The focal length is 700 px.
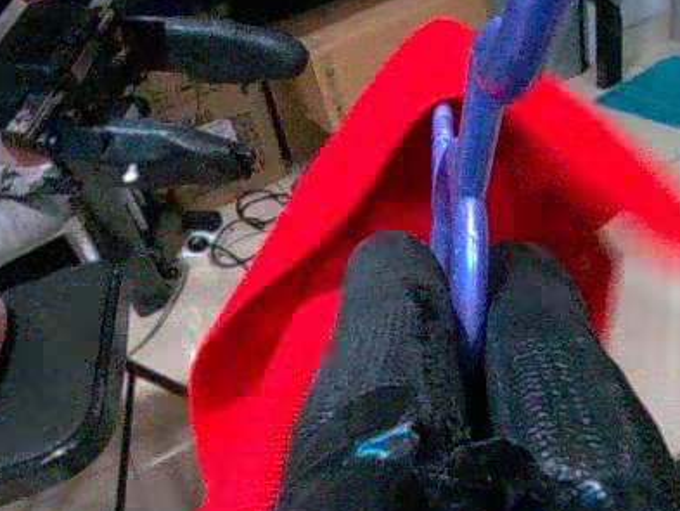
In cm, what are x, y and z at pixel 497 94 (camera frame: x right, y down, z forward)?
(1.5, -1.6, 6.7)

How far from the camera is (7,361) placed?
0.934m

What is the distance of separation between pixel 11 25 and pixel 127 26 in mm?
50

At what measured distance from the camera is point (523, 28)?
0.062 meters

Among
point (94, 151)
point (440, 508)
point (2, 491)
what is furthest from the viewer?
point (2, 491)

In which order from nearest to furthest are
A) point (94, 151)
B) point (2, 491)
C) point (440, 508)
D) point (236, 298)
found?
point (440, 508) < point (236, 298) < point (94, 151) < point (2, 491)

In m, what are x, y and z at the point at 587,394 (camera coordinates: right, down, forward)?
(0.022, 0.012, 0.061)

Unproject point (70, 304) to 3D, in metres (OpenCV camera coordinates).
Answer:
(-0.367, 0.065, 0.990)

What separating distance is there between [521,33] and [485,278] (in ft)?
0.092

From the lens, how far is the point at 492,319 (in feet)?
0.244

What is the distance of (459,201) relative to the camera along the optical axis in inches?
3.23

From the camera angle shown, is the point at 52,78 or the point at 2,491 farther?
the point at 2,491

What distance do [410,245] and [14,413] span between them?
0.895 meters

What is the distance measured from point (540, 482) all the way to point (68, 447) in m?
0.844

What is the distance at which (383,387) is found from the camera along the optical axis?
62mm

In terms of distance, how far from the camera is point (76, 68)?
279 millimetres

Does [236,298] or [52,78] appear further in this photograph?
[52,78]

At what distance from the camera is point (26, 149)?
288mm

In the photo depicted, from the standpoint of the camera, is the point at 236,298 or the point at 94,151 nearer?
the point at 236,298

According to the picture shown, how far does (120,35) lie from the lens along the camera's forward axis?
301mm

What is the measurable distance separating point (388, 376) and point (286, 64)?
266 millimetres

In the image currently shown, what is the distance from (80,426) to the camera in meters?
0.829

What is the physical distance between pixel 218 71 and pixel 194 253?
53.08 inches
